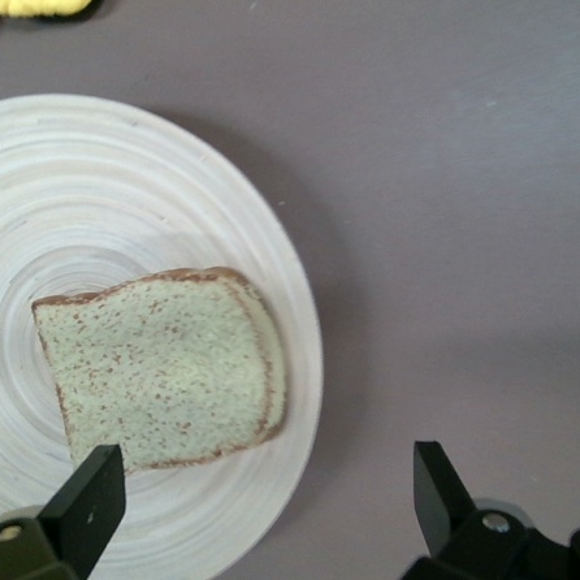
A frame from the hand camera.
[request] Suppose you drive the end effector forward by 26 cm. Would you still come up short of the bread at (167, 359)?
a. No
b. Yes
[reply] a
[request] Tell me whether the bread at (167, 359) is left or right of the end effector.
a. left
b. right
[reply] a
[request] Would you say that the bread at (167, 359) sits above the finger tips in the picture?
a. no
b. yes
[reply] b
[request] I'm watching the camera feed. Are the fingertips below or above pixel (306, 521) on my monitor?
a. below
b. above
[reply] b
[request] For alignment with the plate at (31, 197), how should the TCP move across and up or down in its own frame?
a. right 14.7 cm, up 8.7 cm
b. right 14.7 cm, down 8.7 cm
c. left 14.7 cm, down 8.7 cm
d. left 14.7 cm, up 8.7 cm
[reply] d
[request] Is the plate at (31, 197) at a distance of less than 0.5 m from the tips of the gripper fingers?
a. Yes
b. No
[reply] a
